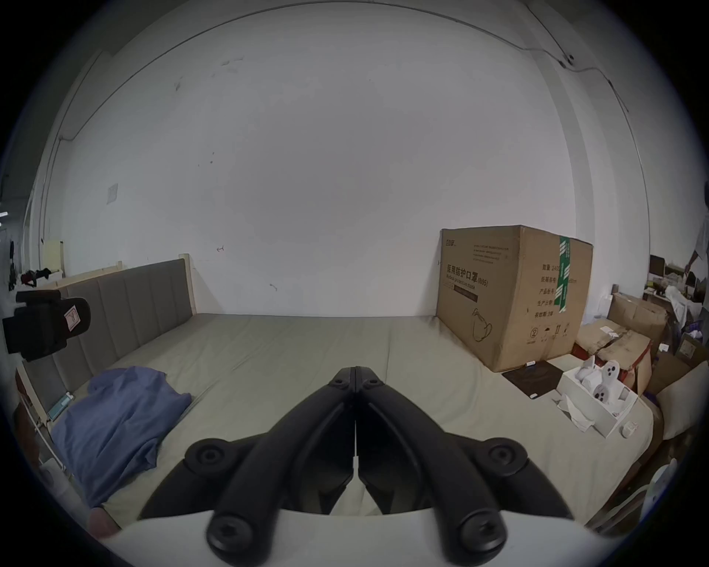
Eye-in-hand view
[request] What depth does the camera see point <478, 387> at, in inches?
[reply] 20.0 inches
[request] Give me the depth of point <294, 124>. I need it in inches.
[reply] 36.4 inches
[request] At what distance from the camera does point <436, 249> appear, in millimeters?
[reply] 1092 millimeters
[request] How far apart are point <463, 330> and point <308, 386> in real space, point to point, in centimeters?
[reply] 68.0 centimeters
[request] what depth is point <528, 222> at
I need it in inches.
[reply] 41.7 inches
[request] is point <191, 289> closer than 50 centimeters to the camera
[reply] no
